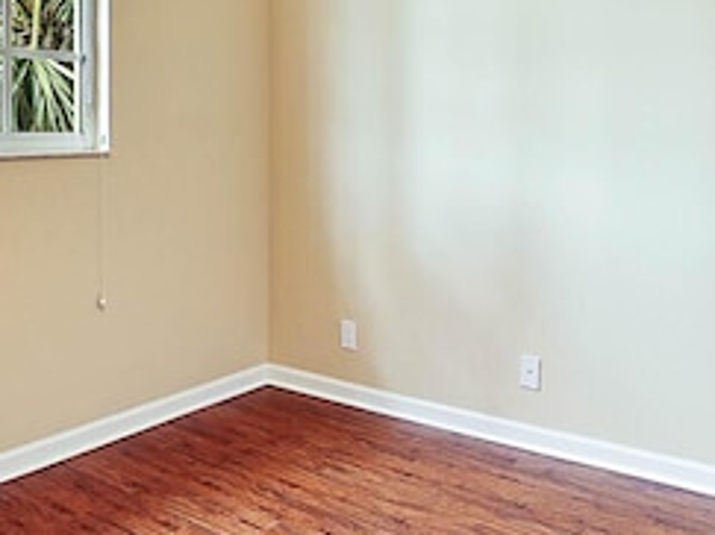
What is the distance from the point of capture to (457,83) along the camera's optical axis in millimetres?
3283

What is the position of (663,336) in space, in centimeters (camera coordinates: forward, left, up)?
(295, -103, -21)

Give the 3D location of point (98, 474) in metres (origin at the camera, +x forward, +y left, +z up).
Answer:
(3.07, 0.89, -0.68)

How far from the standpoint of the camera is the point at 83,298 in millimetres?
3182

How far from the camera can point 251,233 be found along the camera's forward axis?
388cm

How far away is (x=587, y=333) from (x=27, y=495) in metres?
1.95

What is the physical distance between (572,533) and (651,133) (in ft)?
4.22

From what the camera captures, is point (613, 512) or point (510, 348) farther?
point (510, 348)

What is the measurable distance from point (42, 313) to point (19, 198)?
1.37 feet

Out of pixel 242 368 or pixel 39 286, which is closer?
pixel 39 286

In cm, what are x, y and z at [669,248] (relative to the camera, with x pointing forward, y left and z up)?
(288, -104, 8)

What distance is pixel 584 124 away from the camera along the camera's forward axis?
2.99m

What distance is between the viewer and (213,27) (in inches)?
139

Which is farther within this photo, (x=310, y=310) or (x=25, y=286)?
(x=310, y=310)

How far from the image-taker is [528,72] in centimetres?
309

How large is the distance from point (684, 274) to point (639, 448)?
0.63 meters

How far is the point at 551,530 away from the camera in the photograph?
106 inches

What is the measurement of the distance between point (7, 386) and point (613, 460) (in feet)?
6.88

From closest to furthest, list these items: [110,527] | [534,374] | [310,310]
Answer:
1. [110,527]
2. [534,374]
3. [310,310]

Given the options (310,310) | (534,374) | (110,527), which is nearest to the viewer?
(110,527)

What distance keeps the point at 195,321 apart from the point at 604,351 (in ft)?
5.42

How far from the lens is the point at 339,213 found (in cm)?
372

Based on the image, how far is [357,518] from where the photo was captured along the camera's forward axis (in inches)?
109
